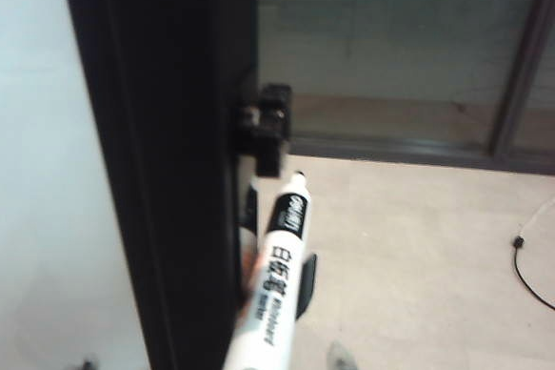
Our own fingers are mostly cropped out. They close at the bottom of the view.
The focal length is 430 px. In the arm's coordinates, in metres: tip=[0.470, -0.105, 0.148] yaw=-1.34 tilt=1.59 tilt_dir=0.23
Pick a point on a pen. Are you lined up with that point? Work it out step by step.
Pen: pixel (270, 314)
Spot straight below the gripper: (215, 368)
Error right in the picture ~ 0.012 m
Error up in the picture ~ 0.016 m
Picture right, in the arm's axes = (cos(yaw), sin(yaw)) = (cos(-1.34), sin(-1.34)) = (0.229, -0.973)
Picture up, in the arm's axes = (-sin(yaw), cos(yaw)) = (0.973, 0.229)
Move = error right * picture right + error up * picture up = 0.012 * (0.229, -0.973) + 0.016 * (0.973, 0.229) = (0.018, -0.008) m
Target = tip + move = (0.470, -0.105) + (0.018, -0.008) = (0.488, -0.113) m
Length of the move = sqrt(0.018**2 + (-0.008)**2) = 0.01970 m
Lined up (within 0.02 m)? 0.01970 < 0.02, so yes
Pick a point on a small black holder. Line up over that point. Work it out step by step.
Small black holder: pixel (307, 285)
Spot straight below the gripper: (215, 368)
Error right in the picture ~ 0.025 m
Error up in the picture ~ 0.039 m
Picture right, in the arm's axes = (cos(yaw), sin(yaw)) = (cos(-1.34), sin(-1.34)) = (0.229, -0.973)
Picture up, in the arm's axes = (-sin(yaw), cos(yaw)) = (0.973, 0.229)
Move = error right * picture right + error up * picture up = 0.025 * (0.229, -0.973) + 0.039 * (0.973, 0.229) = (0.044, -0.015) m
Target = tip + move = (0.470, -0.105) + (0.044, -0.015) = (0.514, -0.120) m
Length of the move = sqrt(0.044**2 + (-0.015)**2) = 0.046 m
Lined up to begin with (within 0.02 m)? 0.046 >= 0.02, so no
